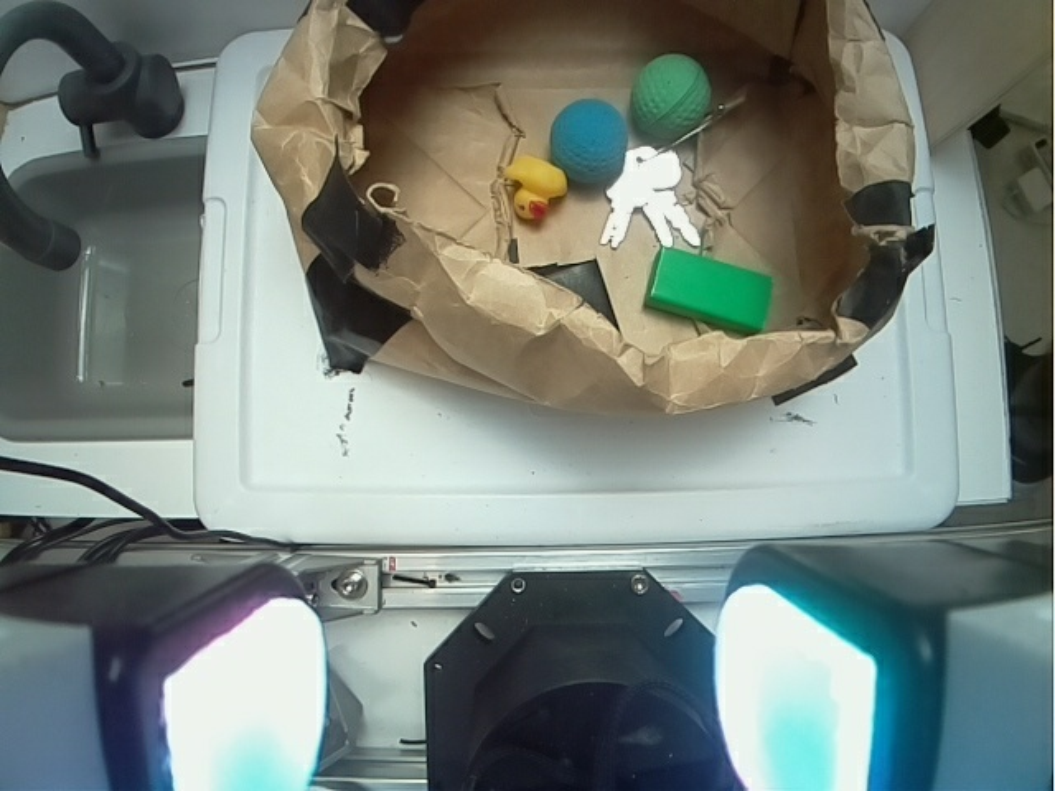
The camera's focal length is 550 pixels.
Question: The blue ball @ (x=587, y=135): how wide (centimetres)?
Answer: 3.9

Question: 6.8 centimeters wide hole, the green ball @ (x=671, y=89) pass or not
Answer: yes

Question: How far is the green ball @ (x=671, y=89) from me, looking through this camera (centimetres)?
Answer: 27.0

